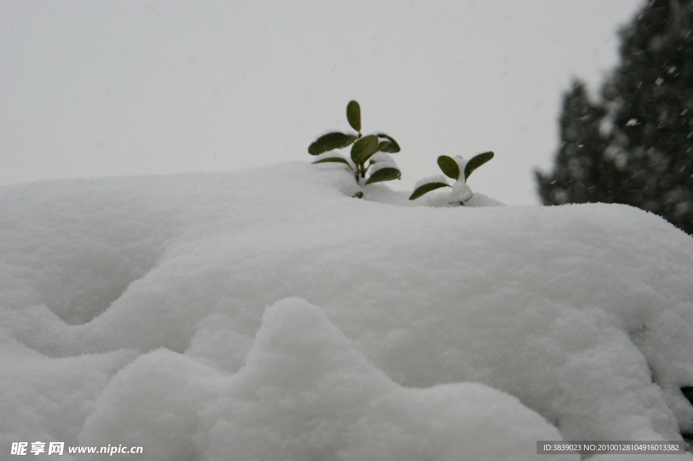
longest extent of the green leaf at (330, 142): 32 mm
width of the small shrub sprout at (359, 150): 55 mm
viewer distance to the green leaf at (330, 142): 398 mm
